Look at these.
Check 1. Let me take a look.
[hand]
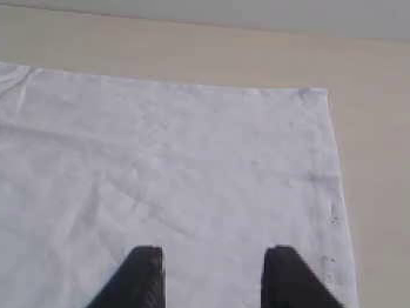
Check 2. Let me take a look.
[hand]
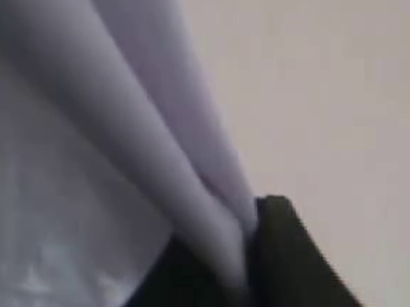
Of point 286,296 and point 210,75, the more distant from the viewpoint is point 210,75.
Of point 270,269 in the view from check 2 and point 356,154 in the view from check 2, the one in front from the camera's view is point 270,269 in the view from check 2.
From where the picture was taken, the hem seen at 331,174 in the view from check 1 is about 45.3 cm away.
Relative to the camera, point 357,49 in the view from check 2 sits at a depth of 59.8 cm.
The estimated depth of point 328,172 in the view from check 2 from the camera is 58.9 cm.
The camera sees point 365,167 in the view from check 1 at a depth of 46.3 cm.
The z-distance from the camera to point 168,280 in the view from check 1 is 36.2 cm.
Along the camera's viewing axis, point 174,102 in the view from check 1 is 53.0 cm out.
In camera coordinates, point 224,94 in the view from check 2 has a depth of 52.8 cm.
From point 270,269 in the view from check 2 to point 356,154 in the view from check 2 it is 52.6 cm.
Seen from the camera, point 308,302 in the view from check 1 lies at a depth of 9.3 cm.
